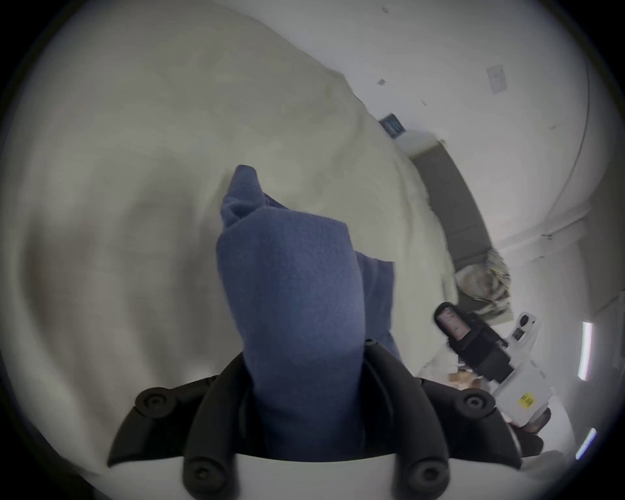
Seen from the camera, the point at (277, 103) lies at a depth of 0.194 meters.
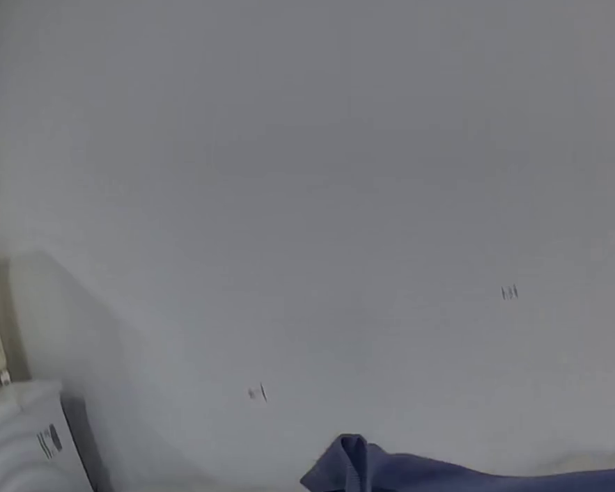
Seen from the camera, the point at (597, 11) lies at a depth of 0.759 meters.
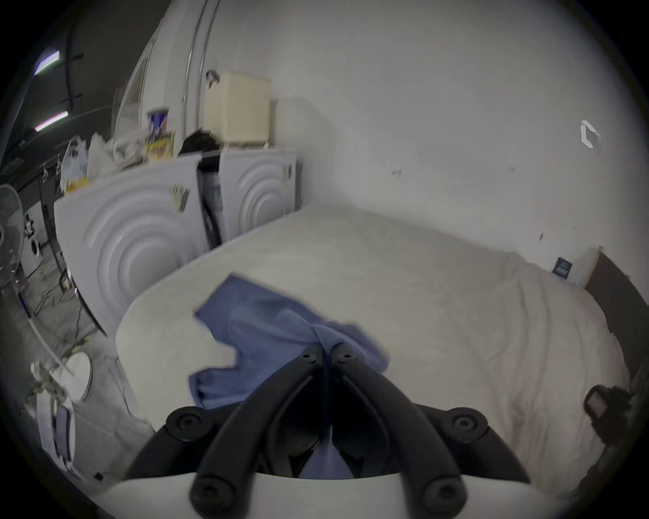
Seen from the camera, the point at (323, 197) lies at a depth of 1.258 meters.
